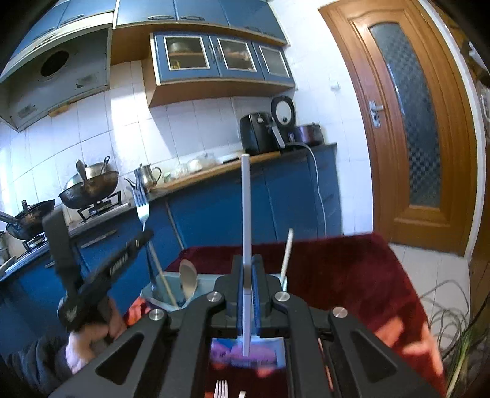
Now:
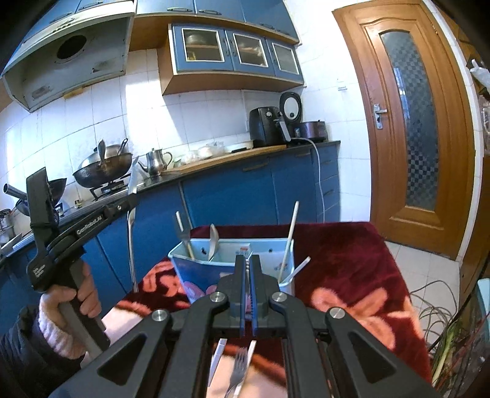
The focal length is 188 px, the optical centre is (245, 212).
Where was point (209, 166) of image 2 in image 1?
[199, 180]
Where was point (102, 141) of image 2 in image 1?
[79, 162]
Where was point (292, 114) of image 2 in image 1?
[284, 119]
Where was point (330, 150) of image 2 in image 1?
[327, 154]
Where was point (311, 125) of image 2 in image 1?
[305, 129]
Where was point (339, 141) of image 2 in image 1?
[336, 144]
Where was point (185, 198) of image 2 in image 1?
[172, 216]
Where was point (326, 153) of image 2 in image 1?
[322, 157]
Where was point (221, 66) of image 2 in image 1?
[206, 73]
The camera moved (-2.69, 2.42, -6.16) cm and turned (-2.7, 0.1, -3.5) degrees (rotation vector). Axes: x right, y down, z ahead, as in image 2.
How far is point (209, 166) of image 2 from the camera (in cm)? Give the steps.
In image 1: (199, 180)
Lens distortion: small
Without the rotation = (199, 180) rotated by (2.7, -0.1, 3.5) degrees = (201, 168)
Shift in x = 201 - 209 = -8 px, too small to triangulate
Estimated depth ≈ 71.8 cm
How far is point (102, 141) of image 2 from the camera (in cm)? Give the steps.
In image 1: (79, 162)
Lens distortion: too large to triangulate
Estimated depth ≈ 40.7 cm
